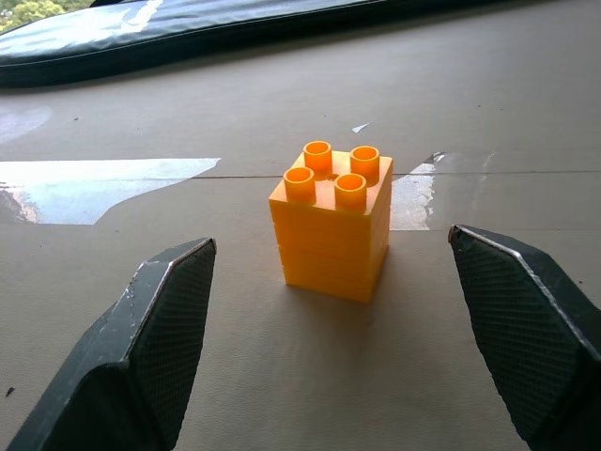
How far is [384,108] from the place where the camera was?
0.808 ft

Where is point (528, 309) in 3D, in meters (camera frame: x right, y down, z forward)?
(0.042, 0.015, 0.068)

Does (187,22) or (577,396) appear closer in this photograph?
(577,396)

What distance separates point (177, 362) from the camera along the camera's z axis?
0.072 meters

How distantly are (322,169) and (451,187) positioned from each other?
0.080 metres

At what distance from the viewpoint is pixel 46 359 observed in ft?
0.447

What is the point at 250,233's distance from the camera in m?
0.172

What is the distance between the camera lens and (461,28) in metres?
0.331

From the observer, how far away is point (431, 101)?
0.246 metres

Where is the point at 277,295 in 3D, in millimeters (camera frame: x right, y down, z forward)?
(-9, 27, 144)

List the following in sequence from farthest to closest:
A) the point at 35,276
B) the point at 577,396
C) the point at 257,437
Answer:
the point at 35,276 → the point at 257,437 → the point at 577,396

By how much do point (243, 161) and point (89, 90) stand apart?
221 millimetres

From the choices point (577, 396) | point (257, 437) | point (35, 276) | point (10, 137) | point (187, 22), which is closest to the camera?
point (577, 396)

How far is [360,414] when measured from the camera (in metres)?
0.106

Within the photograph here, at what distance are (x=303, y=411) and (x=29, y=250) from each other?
16.3cm

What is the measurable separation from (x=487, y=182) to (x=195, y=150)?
17.0 cm

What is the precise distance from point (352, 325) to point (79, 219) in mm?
159

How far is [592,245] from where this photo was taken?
13.7cm

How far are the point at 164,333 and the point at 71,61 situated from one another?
0.376m

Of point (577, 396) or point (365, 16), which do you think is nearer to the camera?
point (577, 396)

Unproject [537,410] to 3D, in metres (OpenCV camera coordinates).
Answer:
(0.043, 0.033, 0.066)

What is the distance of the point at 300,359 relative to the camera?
4.81 inches

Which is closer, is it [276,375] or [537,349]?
[537,349]
